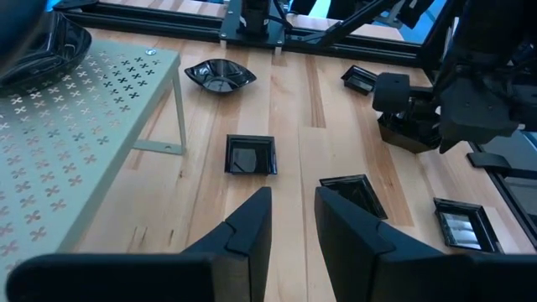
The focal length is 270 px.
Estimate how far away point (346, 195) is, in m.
0.324
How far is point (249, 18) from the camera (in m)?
0.503
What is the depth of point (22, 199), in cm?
14.2
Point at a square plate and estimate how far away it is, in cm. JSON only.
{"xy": [353, 187], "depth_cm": 33.1}
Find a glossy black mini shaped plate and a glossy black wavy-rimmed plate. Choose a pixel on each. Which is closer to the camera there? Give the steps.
Glossy black mini shaped plate: at (250, 150), depth ~ 35.1 cm
Glossy black wavy-rimmed plate: at (56, 51), depth ~ 19.6 cm
Depths: 19.6 < 35.1
Closer: glossy black wavy-rimmed plate
